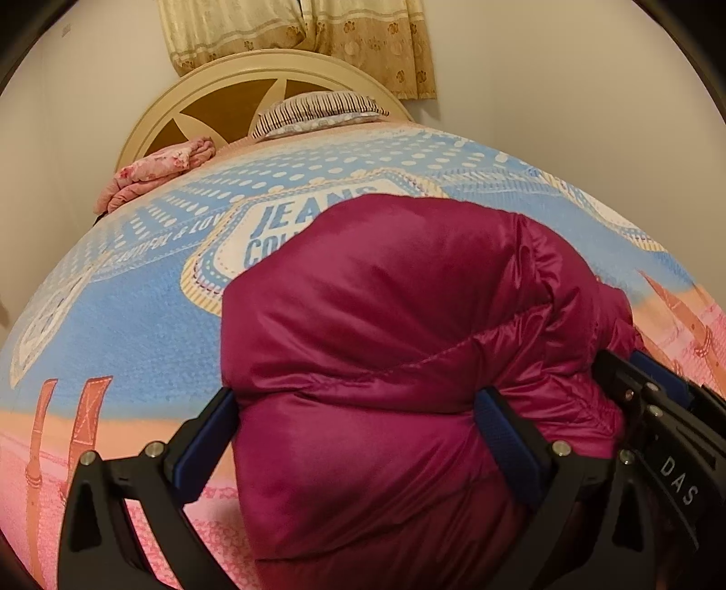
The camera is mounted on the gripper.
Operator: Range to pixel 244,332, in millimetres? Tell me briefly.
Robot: In this image, the depth of pixel 244,332 is roughly 97 millimetres.
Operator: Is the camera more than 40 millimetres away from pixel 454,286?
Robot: yes
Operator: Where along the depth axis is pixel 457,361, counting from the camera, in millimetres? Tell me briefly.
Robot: The depth of pixel 457,361 is 94 millimetres.
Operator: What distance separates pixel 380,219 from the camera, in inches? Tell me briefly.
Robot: In this image, the depth of pixel 380,219 is roughly 3.8 inches.
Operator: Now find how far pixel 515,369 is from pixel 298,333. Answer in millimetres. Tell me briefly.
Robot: The Euclidean distance from pixel 298,333 to pixel 515,369 measures 82 millimetres.
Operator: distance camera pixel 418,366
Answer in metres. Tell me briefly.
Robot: Measured from the camera, pixel 418,366 is 0.093 metres away.
